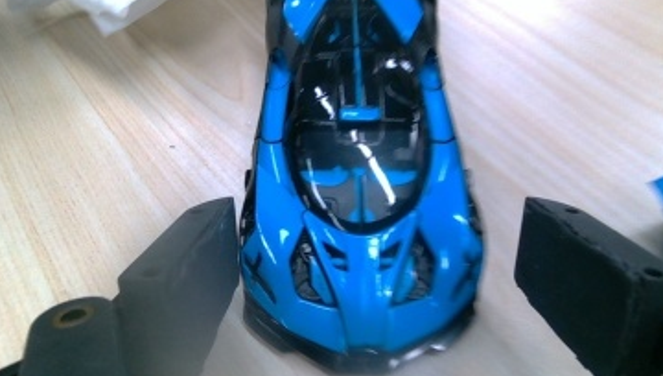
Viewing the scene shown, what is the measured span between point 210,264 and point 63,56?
161 mm

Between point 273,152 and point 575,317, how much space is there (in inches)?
3.40

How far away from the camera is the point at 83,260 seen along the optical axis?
12.7cm

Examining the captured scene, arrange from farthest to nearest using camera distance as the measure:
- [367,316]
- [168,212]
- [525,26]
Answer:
[525,26]
[168,212]
[367,316]

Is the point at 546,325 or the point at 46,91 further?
the point at 46,91

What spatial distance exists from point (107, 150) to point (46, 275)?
4.9 cm

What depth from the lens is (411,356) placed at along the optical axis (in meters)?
0.10

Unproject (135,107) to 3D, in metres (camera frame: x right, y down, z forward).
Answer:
(-0.078, -0.032, 0.162)

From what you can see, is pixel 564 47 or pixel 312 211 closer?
pixel 312 211

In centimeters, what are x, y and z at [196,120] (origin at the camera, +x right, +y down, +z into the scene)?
(-5.3, -2.6, 15.9)

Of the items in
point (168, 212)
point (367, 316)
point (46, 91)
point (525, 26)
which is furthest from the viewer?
point (525, 26)

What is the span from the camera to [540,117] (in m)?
0.16

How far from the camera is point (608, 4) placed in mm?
203

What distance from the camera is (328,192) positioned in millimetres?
113

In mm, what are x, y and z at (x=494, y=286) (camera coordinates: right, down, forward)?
(51, 31, 122)

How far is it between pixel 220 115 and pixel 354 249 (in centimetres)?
8.7

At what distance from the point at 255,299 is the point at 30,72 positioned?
149mm

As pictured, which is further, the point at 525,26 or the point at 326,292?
the point at 525,26

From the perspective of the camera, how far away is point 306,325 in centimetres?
10.1

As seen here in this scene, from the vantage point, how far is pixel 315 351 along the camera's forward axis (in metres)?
0.10

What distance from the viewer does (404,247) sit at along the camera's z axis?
0.346 ft

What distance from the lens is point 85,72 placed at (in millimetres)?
173

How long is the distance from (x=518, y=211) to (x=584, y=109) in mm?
63
